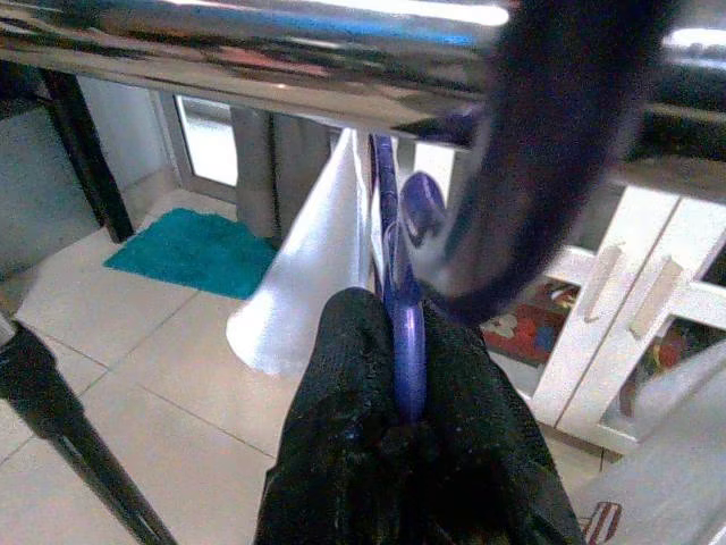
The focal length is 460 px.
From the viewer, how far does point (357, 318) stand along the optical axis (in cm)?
7.6

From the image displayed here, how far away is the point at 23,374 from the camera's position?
25.9 centimetres

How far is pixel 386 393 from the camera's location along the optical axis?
2.59 inches

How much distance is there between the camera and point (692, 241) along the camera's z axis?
0.599m

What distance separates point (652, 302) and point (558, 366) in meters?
0.214

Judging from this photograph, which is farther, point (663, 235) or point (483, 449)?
point (663, 235)

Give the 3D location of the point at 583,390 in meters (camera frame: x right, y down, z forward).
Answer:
(0.396, 0.221, 0.829)

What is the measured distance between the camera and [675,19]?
0.065 meters

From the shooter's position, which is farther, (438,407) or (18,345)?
(18,345)

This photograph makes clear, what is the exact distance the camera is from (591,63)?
0.061 metres

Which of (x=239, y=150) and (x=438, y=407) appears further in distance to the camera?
(x=239, y=150)

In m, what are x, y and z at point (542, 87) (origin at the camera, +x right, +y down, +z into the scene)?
(0.024, -0.024, 0.062)

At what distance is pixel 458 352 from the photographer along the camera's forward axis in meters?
0.071

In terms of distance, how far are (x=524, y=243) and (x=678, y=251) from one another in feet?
2.226

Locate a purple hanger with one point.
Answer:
(407, 342)

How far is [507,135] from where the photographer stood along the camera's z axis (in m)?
0.065
